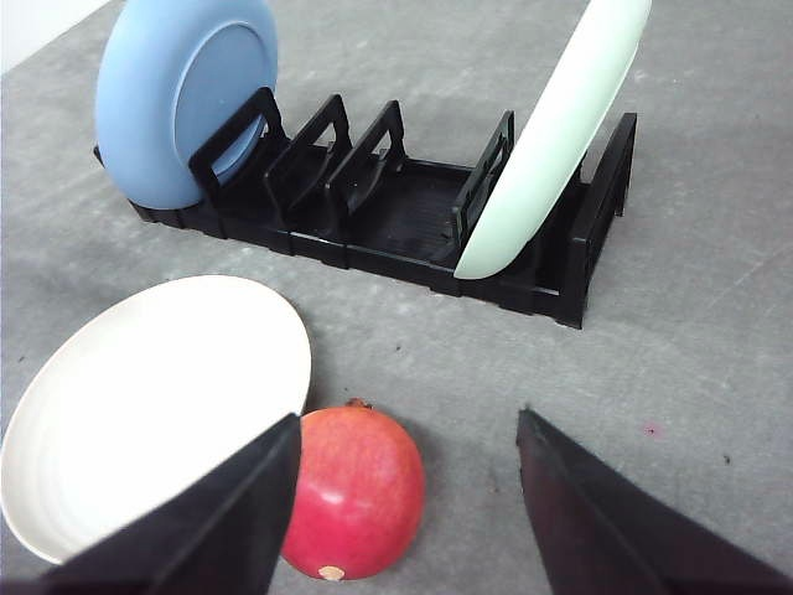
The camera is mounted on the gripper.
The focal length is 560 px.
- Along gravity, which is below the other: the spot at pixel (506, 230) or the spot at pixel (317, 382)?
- the spot at pixel (317, 382)
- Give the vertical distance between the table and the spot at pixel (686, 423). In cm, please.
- 0.0 cm
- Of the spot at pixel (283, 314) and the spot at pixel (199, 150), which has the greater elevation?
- the spot at pixel (199, 150)
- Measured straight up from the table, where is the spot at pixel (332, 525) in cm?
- 6.1 cm
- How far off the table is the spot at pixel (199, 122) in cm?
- 9.3 cm
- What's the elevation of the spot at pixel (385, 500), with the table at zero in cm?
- 5.8 cm
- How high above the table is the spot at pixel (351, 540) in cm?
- 5.5 cm
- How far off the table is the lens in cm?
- 30.1 cm
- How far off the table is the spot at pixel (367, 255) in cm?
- 1.6 cm
